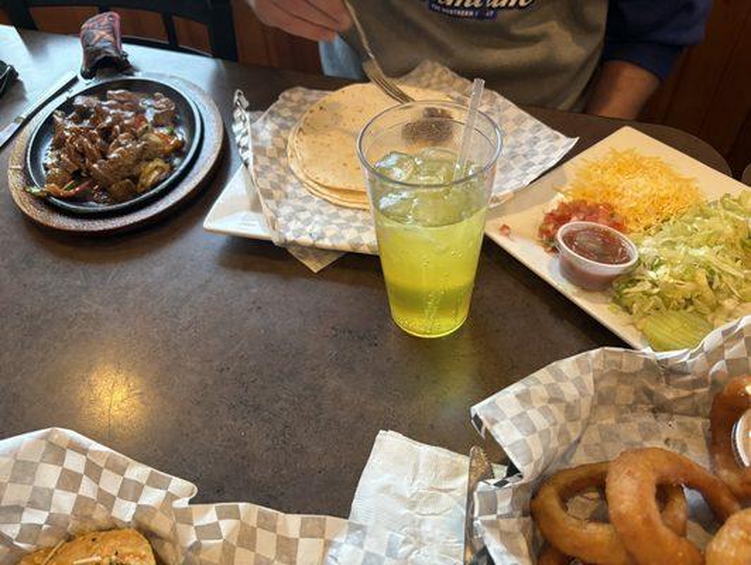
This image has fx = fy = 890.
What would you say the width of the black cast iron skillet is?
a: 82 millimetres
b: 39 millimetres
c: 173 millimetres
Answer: c
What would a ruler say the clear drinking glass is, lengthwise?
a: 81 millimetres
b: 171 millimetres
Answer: b
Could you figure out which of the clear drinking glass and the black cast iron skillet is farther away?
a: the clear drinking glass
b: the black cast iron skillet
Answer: b
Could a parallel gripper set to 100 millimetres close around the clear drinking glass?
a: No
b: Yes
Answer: b
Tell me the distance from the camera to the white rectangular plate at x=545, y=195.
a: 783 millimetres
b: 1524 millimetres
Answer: a
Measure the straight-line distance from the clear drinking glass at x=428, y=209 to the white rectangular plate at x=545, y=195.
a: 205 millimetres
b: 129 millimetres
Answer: a
